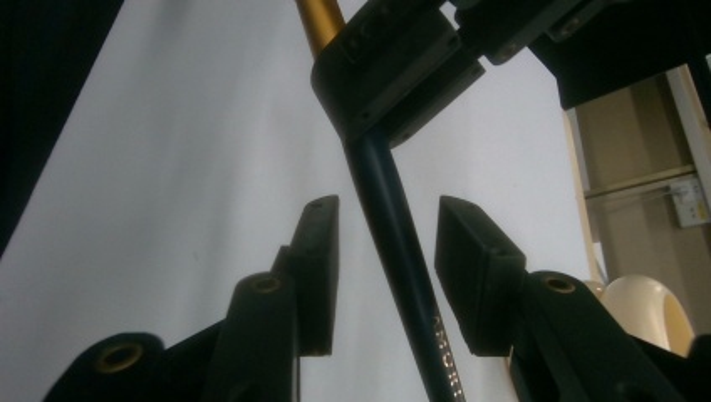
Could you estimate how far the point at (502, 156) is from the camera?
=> 35.6 cm
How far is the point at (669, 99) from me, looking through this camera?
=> 141.3 cm
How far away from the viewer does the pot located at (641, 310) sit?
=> 21.7 cm
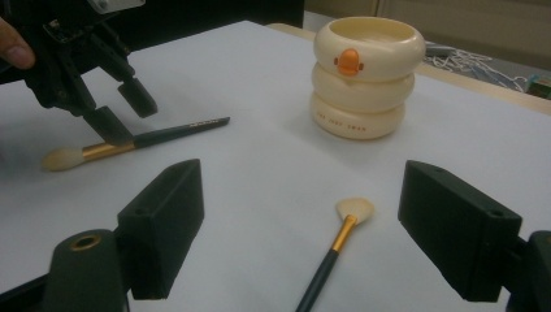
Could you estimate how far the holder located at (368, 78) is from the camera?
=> 24.5 cm
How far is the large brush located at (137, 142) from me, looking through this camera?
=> 28.5 cm
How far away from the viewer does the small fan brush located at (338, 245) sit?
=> 19.5 cm
